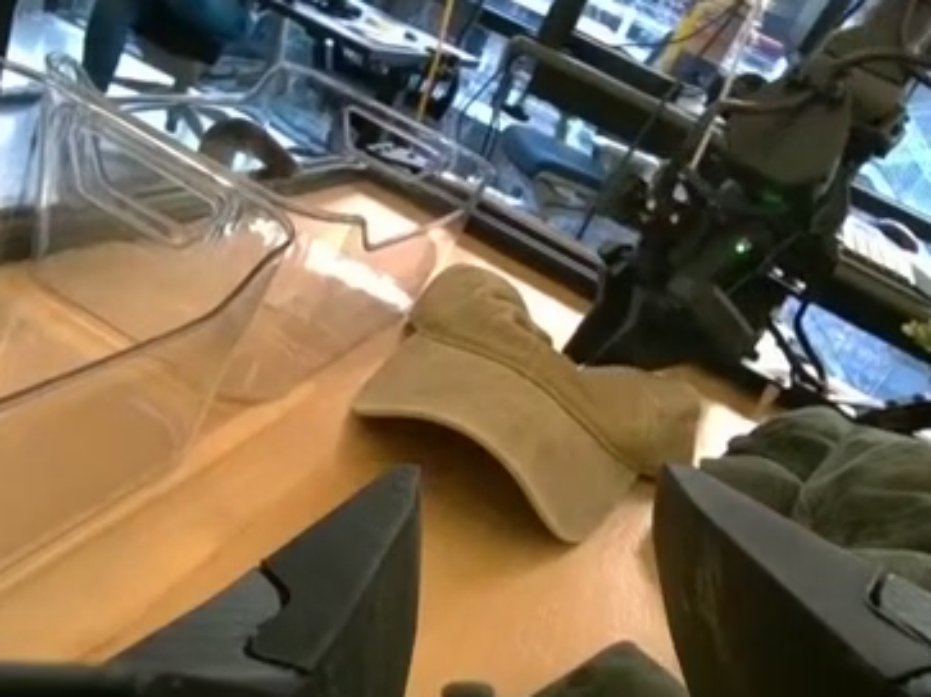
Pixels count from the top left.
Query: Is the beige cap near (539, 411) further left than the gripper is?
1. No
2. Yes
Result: 1
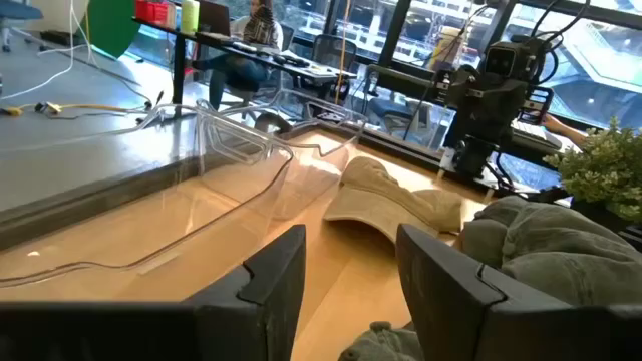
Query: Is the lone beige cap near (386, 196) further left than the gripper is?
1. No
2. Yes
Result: 1
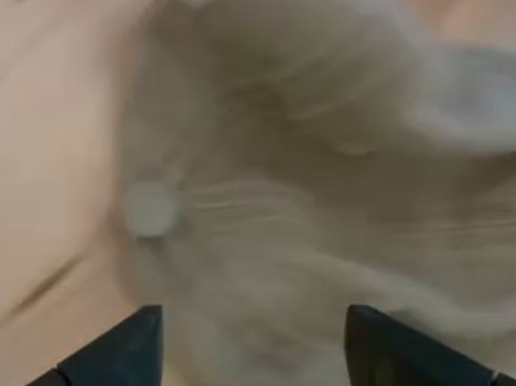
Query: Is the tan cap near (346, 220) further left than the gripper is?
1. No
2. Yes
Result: 1
